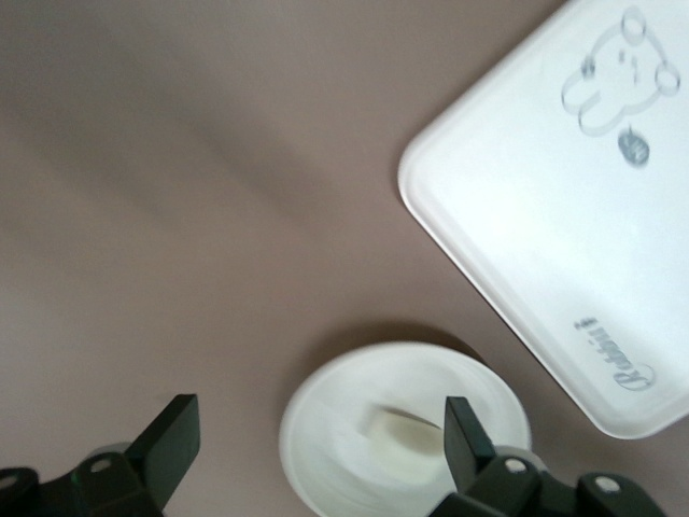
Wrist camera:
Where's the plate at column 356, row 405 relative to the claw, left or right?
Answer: Confirmed: right.
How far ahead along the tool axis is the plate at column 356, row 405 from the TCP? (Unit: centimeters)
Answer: The plate at column 356, row 405 is 16.9 cm ahead.
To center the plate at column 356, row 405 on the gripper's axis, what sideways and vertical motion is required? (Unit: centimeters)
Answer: The gripper should go 1.7 cm right and 6.9 cm down.
